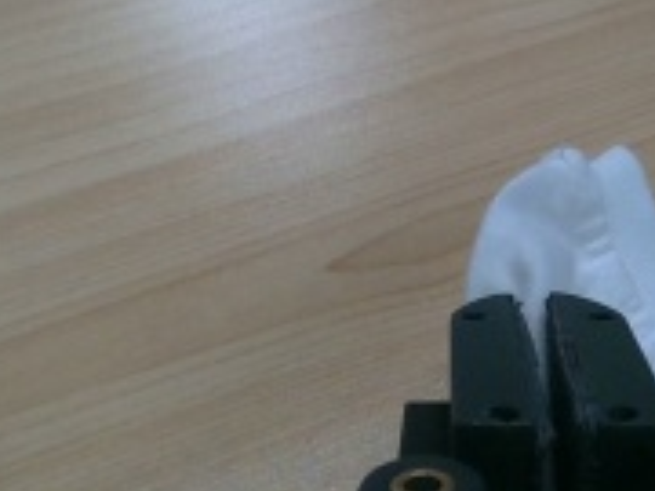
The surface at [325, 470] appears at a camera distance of 15cm.
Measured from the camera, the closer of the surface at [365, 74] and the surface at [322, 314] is the surface at [322, 314].
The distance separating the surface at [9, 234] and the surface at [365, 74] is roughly 10cm.
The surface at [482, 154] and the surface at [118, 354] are 10cm apart.
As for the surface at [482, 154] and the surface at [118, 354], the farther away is the surface at [482, 154].
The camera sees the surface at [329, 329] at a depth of 17cm.
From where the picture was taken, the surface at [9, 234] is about 19cm away.
